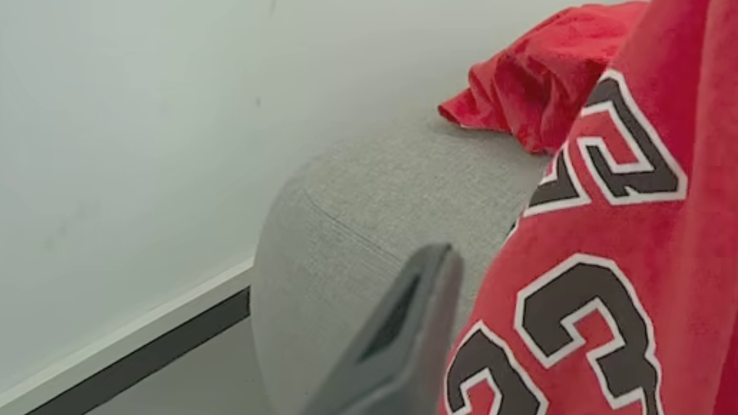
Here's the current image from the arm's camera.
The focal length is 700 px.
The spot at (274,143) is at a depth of 81.4 centimeters.
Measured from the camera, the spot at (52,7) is 61.4 centimeters away.
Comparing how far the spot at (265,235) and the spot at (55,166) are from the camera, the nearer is the spot at (265,235).
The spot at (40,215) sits 68.4 centimeters from the camera.
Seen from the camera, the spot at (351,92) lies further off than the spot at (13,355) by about 12.8 centimeters.
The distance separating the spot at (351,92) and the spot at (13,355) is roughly 41.1 centimeters.
